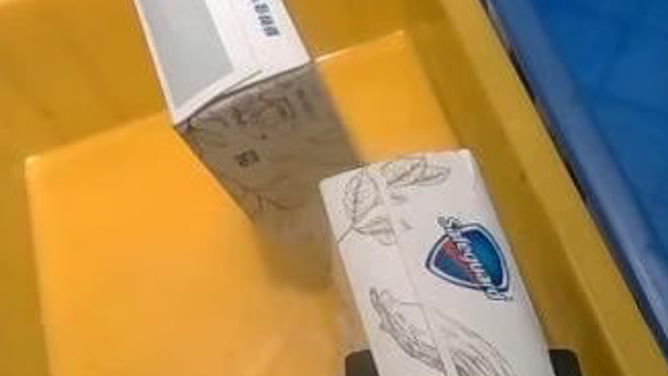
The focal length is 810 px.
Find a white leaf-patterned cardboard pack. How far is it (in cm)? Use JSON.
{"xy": [436, 293], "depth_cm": 15.4}
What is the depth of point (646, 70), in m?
0.298
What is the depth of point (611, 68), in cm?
30.0
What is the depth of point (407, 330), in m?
0.153
